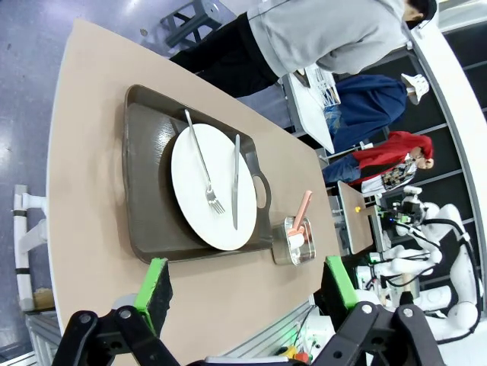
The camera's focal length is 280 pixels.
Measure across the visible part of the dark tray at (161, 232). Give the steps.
True size ≈ 27.8 cm
Edges: (191, 108), (202, 257)
Size in the image = √((202 − 191)² + (257 − 108)²) = 149 px
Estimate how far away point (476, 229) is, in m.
3.574
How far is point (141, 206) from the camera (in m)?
0.396
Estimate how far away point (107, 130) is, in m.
0.377
